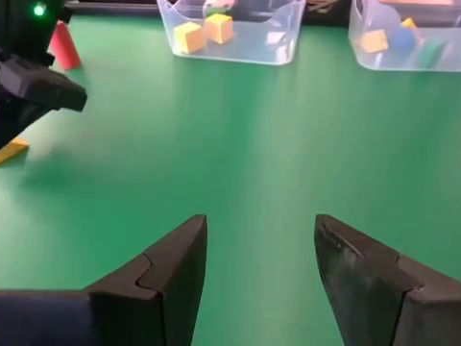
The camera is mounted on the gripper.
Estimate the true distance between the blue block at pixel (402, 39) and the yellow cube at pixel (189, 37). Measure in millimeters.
270 millimeters

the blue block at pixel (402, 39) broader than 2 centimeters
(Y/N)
Y

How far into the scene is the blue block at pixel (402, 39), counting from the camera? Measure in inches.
14.7 inches

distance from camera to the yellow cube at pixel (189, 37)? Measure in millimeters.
421 millimeters

